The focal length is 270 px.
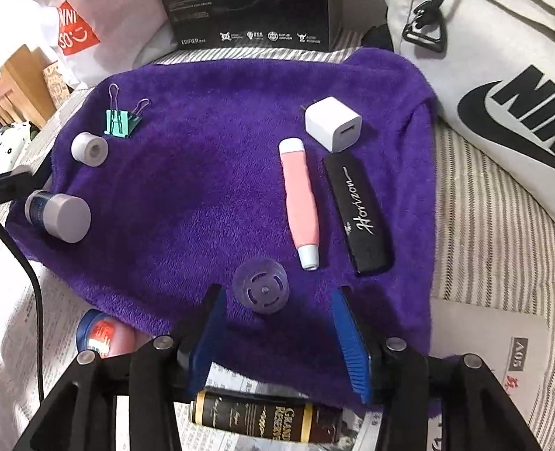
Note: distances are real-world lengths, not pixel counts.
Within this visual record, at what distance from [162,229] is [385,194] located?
0.480ft

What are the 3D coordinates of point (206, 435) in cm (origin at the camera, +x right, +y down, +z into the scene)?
(-4.0, 11.7, 11.2)

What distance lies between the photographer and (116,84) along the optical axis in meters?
0.235

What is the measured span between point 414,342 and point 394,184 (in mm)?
98

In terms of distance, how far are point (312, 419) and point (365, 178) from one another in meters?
0.138

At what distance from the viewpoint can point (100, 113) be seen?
0.236 meters

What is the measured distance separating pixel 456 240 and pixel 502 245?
0.134 ft

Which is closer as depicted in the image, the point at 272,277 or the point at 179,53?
the point at 272,277

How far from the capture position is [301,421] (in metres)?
0.105

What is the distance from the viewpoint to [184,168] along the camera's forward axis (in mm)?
191

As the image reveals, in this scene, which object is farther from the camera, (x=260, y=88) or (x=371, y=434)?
(x=260, y=88)

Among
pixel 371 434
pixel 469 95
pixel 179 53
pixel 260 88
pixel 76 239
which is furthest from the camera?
pixel 179 53

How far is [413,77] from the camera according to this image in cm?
15.2

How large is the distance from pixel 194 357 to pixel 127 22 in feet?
1.230

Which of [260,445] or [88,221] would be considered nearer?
[260,445]

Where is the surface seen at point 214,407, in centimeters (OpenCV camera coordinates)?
(-3.2, 9.3, 11.2)

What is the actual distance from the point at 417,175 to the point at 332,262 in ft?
0.224

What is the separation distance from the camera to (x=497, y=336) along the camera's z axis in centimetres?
10.7

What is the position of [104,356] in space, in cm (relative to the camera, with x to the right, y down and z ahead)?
(-10.1, 7.6, 11.9)

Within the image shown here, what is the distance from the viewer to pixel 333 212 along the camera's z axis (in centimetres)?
15.7

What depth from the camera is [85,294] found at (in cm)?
12.0

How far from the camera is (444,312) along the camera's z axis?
12.5 centimetres

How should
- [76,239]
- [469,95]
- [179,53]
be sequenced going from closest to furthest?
[469,95], [76,239], [179,53]
